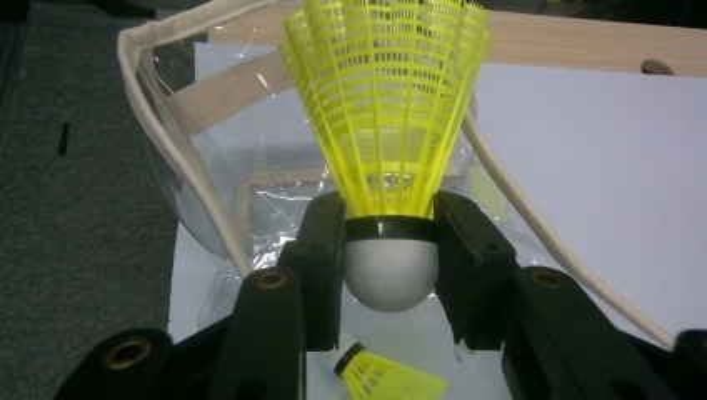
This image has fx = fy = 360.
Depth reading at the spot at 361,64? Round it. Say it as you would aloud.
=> nine centimetres
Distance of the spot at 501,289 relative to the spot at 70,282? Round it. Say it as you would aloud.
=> one hundred twelve centimetres
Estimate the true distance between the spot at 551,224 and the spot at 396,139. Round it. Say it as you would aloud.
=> thirty centimetres
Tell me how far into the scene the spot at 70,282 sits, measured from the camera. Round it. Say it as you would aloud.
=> ninety centimetres
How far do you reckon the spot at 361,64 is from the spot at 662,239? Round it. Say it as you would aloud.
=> forty centimetres
